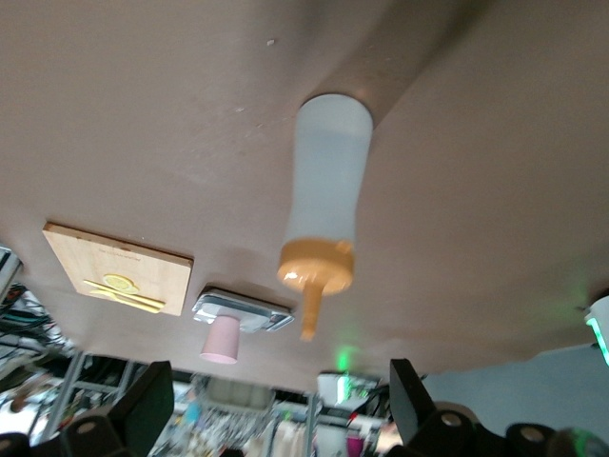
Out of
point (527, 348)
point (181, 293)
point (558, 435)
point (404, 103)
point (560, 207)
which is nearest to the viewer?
point (558, 435)

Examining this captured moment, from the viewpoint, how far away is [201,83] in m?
0.325

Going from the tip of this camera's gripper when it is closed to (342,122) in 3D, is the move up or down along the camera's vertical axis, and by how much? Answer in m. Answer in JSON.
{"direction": "up", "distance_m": 0.150}

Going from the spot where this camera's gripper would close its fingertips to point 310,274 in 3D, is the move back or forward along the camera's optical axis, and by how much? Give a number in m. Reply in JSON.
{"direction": "forward", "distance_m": 0.085}

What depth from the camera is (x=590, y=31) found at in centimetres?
24.7

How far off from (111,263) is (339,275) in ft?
1.878

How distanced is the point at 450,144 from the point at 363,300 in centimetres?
43.0

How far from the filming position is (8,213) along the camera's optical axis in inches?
23.29

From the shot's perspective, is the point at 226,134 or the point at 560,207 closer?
the point at 226,134

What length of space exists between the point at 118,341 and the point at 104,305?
0.504 metres

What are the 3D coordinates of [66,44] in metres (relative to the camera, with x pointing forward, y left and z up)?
(0.308, 0.203, 0.157)

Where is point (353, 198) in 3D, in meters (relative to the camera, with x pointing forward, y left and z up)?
(0.291, -0.037, 0.025)

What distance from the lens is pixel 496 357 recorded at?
0.946m

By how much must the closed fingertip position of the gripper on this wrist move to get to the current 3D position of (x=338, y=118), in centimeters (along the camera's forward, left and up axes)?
(14.5, -3.7, 15.3)

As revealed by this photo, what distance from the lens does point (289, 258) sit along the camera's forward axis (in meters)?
0.257

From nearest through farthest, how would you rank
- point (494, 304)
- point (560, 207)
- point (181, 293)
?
point (560, 207)
point (494, 304)
point (181, 293)

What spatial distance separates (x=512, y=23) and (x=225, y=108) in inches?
9.44

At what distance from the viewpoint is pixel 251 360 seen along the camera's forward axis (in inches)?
54.68

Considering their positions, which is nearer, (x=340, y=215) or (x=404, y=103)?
(x=340, y=215)

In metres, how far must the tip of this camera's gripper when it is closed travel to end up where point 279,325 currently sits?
0.713

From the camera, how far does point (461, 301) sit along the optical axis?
66.0 centimetres

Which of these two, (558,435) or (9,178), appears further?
(9,178)

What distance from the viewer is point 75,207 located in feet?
1.789

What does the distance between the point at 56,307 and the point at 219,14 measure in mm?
1134

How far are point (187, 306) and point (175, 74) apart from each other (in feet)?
2.202

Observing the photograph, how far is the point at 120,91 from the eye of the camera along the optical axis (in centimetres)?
34.4

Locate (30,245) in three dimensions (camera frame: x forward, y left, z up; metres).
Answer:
(0.689, 0.521, -0.029)
